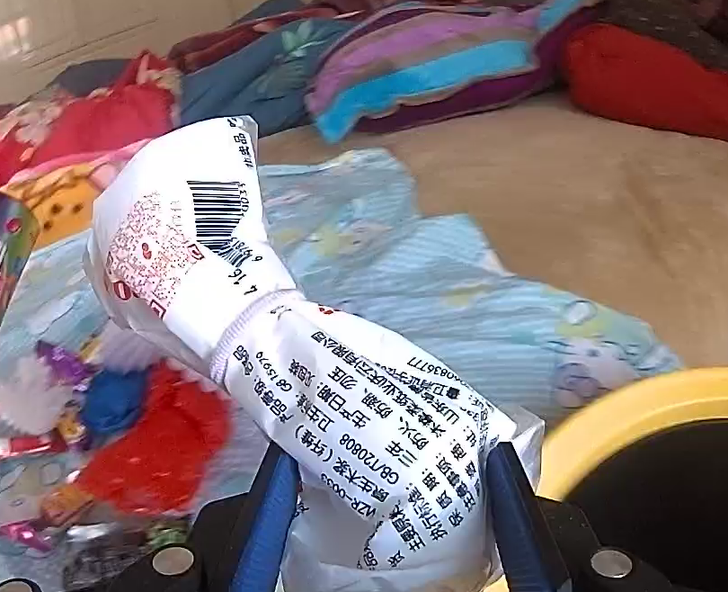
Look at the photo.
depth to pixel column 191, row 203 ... 0.135 m
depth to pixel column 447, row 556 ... 0.099 m
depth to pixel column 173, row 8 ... 2.499 m
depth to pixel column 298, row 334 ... 0.121 m
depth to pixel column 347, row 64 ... 0.778 m
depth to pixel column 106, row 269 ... 0.135 m
